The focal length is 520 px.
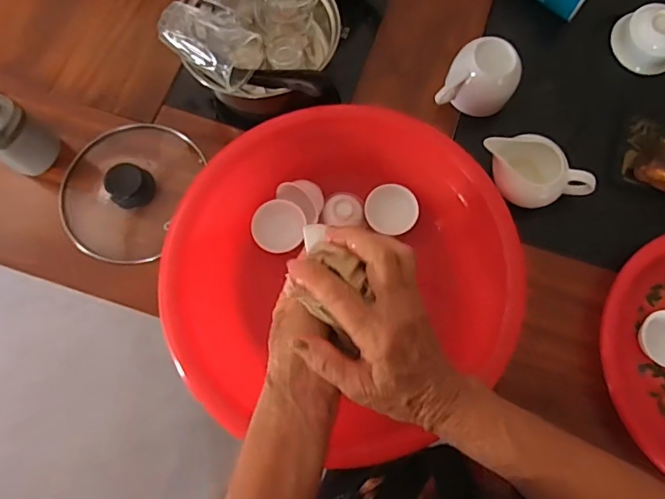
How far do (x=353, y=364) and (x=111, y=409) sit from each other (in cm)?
108.4

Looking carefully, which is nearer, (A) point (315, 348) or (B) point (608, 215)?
(A) point (315, 348)

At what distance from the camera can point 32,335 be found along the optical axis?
1.227m

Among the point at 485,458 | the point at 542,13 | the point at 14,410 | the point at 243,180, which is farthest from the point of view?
the point at 14,410

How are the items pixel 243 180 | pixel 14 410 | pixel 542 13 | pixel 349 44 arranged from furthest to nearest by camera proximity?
pixel 14 410, pixel 349 44, pixel 542 13, pixel 243 180

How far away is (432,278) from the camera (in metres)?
0.530

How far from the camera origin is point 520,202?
1.725 ft

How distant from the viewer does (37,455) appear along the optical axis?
119.4cm

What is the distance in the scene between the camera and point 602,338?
0.488m

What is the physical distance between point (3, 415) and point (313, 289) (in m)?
1.131

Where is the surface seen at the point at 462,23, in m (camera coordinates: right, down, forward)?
(0.159, -0.275, 0.596)

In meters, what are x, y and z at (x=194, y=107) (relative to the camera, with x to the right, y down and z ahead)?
(-0.155, -0.163, 0.591)

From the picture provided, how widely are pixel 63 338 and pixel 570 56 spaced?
3.908 feet

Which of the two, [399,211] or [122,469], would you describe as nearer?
[399,211]

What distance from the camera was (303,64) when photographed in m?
0.520

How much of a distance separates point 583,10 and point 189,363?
598mm

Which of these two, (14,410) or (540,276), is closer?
(540,276)

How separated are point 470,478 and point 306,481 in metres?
0.120

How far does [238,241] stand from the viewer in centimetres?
50.7

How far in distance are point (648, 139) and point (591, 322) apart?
0.754 feet

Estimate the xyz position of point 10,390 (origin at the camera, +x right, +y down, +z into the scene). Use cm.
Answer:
(-68.7, 29.8, 119.7)

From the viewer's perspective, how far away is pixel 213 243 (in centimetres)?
48.2

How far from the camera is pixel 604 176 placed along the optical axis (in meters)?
0.555
